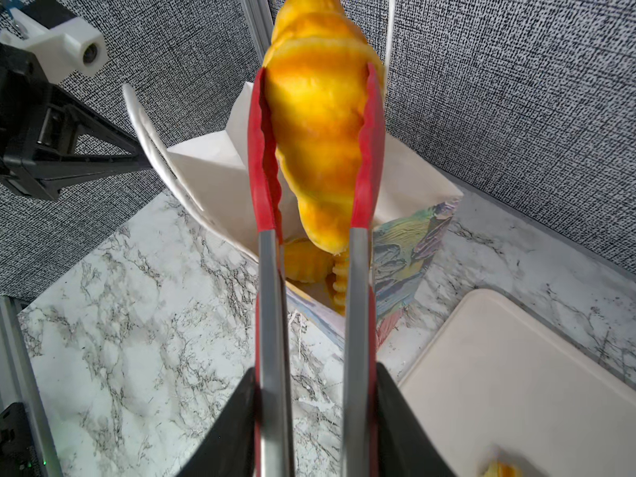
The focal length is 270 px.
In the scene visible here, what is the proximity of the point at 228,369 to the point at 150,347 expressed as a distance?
14.3 cm

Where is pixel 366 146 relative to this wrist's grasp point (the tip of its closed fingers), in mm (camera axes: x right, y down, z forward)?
(22, -84, 16)

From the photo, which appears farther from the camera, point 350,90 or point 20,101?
point 20,101

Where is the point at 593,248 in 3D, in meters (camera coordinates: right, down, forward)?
(0.404, 0.014, 0.401)

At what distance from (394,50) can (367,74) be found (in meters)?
0.396

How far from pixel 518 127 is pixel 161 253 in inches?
24.30

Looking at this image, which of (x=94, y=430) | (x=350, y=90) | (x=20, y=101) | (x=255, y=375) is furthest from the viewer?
(x=94, y=430)

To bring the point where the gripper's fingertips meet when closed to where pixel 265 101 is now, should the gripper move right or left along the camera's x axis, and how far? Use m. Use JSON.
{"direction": "left", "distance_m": 0.023}

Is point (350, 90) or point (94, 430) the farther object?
point (94, 430)

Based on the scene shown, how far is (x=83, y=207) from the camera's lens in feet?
1.680

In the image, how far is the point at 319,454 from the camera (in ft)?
1.108

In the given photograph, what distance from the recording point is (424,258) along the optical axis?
0.753 feet

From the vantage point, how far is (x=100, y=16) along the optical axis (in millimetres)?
405

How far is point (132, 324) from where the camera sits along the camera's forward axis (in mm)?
453

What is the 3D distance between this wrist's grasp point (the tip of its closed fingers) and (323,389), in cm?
30.6

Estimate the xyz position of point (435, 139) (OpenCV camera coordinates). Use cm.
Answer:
(21.2, -16.8, 48.4)

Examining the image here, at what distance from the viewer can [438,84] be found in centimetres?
41.9

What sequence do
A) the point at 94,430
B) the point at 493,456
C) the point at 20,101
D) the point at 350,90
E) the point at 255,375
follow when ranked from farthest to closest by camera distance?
1. the point at 94,430
2. the point at 493,456
3. the point at 20,101
4. the point at 350,90
5. the point at 255,375

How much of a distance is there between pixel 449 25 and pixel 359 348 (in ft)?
1.429

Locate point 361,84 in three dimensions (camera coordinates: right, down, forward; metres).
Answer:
(0.020, -0.067, 0.123)

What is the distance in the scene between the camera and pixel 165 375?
40.8cm

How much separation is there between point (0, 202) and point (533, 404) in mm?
814

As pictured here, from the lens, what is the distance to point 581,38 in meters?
0.271

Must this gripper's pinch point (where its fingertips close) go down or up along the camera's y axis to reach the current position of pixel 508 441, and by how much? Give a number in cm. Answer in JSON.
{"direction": "down", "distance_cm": 16.7}

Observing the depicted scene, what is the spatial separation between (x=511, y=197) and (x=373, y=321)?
463 mm

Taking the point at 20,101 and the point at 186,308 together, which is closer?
the point at 20,101

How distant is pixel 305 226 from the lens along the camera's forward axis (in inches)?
5.32
